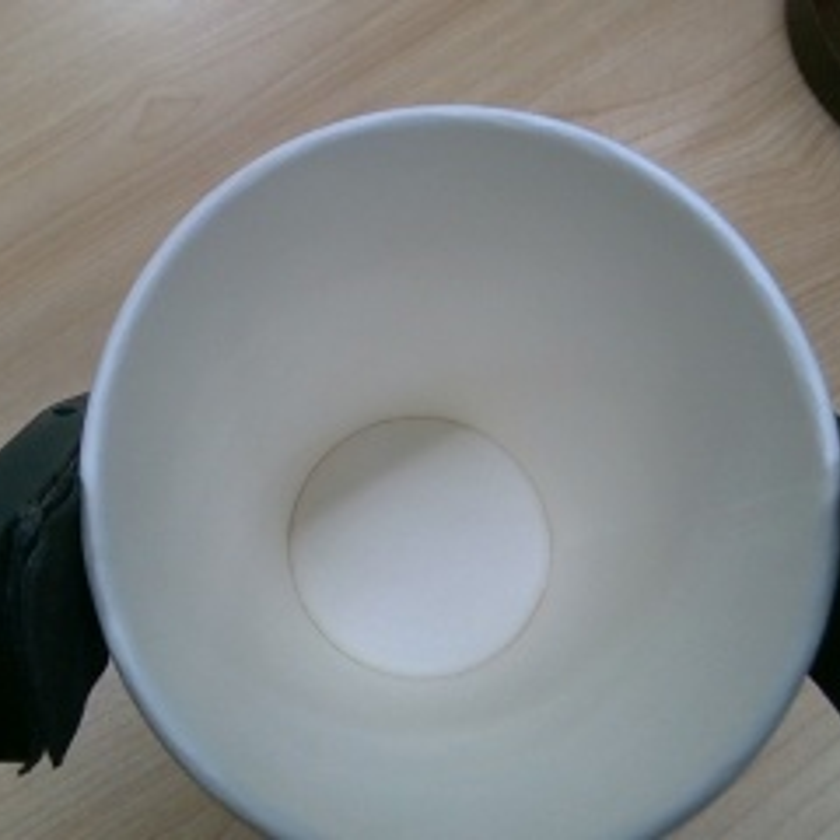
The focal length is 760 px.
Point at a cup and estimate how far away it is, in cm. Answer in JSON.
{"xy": [460, 442], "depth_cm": 14.1}
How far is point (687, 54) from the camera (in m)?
0.20
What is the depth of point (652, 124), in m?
0.20
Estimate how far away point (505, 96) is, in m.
0.20
